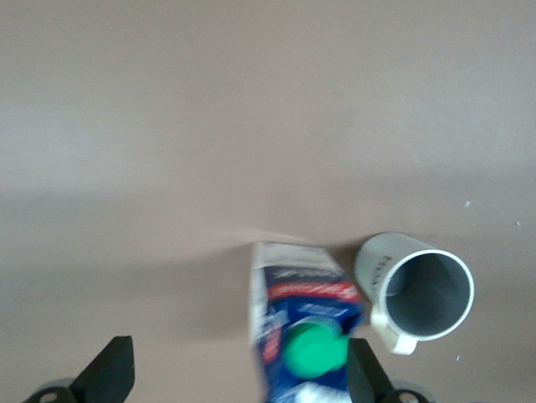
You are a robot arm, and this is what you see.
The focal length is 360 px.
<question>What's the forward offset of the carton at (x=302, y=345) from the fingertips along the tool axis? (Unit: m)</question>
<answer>Approx. 0.042 m</answer>
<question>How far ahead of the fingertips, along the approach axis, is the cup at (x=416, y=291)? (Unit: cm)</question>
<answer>Approx. 21.8 cm</answer>
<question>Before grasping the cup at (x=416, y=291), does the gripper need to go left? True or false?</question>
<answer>False</answer>
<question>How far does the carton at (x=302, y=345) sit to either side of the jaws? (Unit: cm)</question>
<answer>Right 3.3 cm</answer>
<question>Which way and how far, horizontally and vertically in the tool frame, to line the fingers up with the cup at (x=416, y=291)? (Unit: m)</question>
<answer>Right 0.173 m; down 0.030 m</answer>
